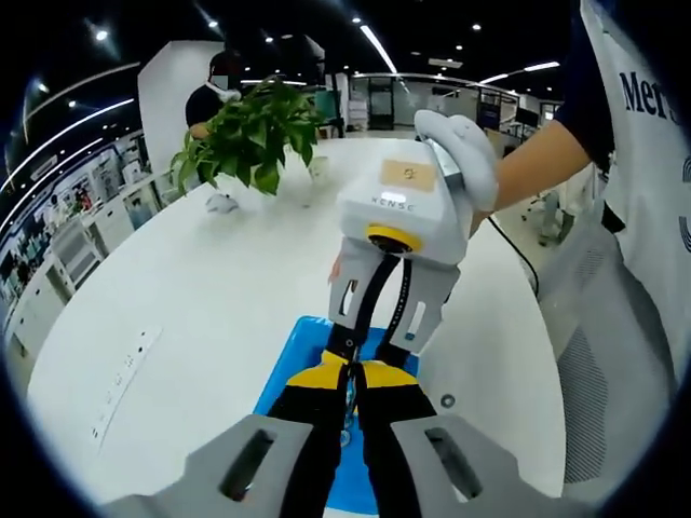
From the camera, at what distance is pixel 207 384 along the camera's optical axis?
20.5 centimetres

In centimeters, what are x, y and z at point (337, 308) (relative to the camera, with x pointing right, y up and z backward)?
(-0.9, -3.5, -16.4)

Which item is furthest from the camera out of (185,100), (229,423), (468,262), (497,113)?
(497,113)

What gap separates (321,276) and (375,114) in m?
6.535

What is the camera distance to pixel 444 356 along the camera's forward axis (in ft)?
0.761

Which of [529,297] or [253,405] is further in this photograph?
[529,297]

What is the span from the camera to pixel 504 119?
12.685 ft

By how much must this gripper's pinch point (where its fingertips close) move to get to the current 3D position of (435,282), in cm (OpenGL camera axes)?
(5.3, 4.4, -2.8)

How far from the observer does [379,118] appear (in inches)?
214.12

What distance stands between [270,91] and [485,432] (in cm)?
70.8

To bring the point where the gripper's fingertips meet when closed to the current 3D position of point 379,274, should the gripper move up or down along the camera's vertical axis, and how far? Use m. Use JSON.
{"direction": "up", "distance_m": 0.048}

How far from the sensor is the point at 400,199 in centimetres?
9.2

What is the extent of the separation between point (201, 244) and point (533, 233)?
107.49 inches

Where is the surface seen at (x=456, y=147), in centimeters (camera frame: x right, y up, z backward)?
(5.0, 5.3, -8.9)

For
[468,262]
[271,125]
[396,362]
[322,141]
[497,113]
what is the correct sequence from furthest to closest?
[497,113]
[322,141]
[271,125]
[468,262]
[396,362]

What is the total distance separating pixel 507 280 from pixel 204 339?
1.578 feet

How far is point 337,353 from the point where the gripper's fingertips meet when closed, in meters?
0.043

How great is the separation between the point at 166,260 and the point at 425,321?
0.561 m

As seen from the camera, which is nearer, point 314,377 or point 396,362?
point 314,377

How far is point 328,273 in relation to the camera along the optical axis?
1.181 ft

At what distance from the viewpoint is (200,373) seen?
215 mm

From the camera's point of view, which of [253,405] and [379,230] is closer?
[379,230]

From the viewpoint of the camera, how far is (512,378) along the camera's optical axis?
190 millimetres

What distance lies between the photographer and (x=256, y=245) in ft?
1.437

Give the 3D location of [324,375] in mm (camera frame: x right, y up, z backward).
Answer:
(-12, -53, -96)

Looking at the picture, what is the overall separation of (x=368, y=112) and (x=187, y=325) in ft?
21.973

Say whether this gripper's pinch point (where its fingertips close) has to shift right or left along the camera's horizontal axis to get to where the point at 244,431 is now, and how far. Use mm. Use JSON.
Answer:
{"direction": "left", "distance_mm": 33}
